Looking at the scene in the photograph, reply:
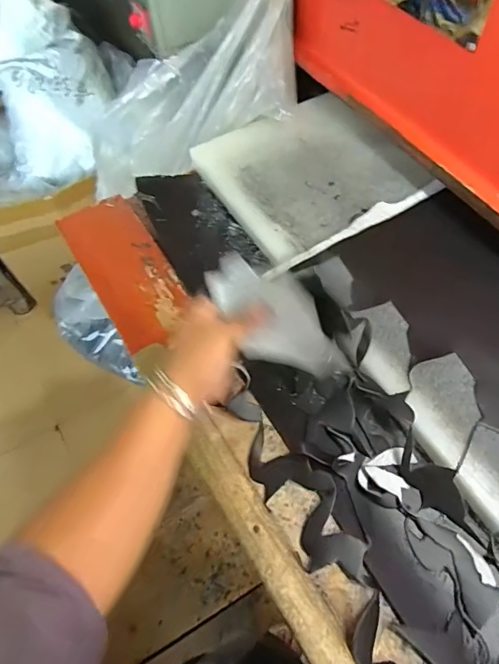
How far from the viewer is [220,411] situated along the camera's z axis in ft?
1.739

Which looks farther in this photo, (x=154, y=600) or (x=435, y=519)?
(x=154, y=600)

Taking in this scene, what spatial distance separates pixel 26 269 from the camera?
1636 millimetres

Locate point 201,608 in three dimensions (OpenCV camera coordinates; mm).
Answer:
(-120, 736, 1195)

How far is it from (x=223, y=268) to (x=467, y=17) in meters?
0.438

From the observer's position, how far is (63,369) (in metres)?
1.847

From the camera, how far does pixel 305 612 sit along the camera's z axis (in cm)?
40.0

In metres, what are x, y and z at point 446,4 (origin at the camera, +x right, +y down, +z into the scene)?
(0.246, -0.407, 0.503)

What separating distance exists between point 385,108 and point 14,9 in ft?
3.657

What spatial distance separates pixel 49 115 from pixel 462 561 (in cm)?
153.2

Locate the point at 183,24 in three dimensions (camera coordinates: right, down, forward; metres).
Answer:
(-0.164, -0.799, 1.118)

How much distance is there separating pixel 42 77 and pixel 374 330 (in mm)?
1282

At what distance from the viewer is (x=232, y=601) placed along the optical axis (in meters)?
1.205

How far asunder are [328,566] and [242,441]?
163 mm

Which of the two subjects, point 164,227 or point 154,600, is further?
point 154,600

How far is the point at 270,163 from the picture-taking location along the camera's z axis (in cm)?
71.3

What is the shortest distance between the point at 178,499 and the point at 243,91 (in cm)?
112.3

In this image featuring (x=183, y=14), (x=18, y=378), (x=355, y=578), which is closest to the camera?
(x=355, y=578)

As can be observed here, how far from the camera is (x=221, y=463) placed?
471 millimetres

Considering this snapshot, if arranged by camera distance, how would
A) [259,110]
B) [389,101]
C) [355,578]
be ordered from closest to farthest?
1. [355,578]
2. [389,101]
3. [259,110]

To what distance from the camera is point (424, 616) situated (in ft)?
1.399

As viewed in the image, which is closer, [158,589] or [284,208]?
[284,208]

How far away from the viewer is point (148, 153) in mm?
991
